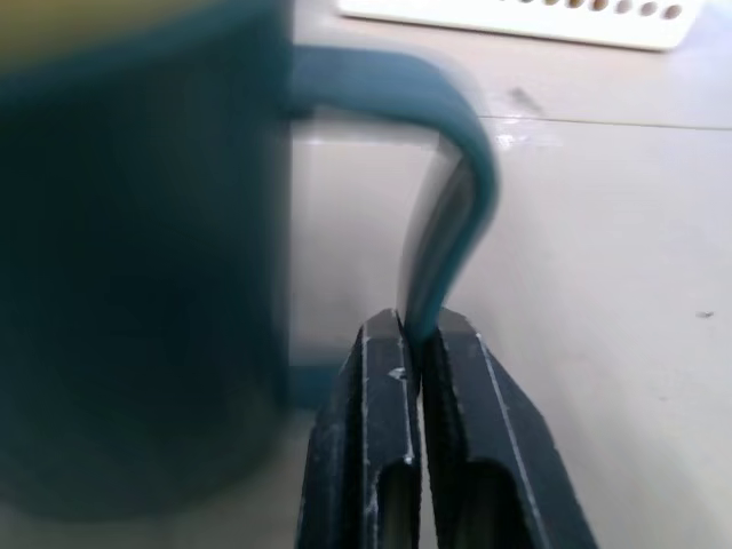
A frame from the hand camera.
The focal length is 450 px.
Q1. Is pixel (x=331, y=100) more distant from the camera than 80 mm?
A1. no

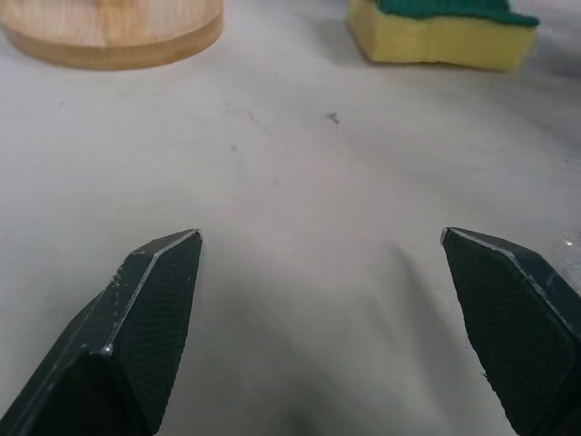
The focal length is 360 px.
Q2. Is pixel (x=528, y=325) more distant from the camera than 30 mm?
A2. yes

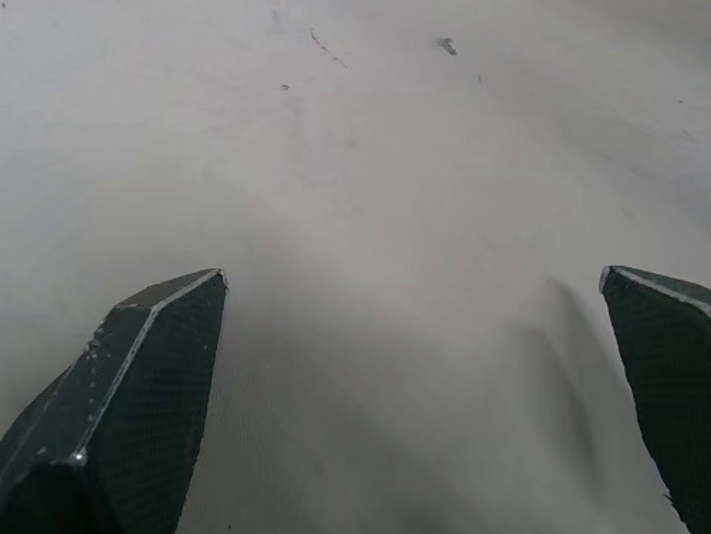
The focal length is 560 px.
Q3. Is pixel (x=398, y=371) more distant from the camera than 200 mm?
A3. no

